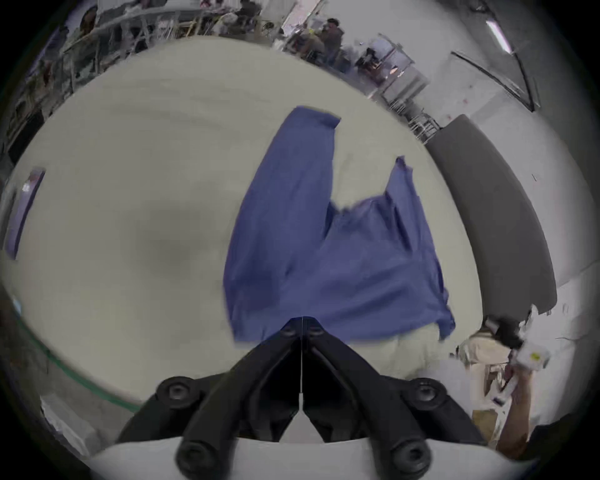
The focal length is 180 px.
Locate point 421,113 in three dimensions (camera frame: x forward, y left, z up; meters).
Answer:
(4.055, -4.070, 4.266)

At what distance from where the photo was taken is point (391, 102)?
420.7cm

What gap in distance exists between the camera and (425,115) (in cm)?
388.6

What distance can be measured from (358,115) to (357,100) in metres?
0.264

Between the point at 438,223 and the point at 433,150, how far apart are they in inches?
39.68

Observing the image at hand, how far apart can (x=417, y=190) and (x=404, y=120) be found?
248.89 inches

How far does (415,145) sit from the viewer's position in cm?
90.6

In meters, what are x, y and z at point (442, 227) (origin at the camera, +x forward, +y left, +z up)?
(0.541, -0.542, 0.051)

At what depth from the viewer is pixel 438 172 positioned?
37.72 inches

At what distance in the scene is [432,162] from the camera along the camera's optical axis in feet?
3.319

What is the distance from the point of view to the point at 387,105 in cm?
421.7

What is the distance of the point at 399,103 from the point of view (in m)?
4.056

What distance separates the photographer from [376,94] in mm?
4334

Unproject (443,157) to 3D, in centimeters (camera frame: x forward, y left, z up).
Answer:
(96.6, -108.2, 62.9)

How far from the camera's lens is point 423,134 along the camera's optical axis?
407.5 centimetres
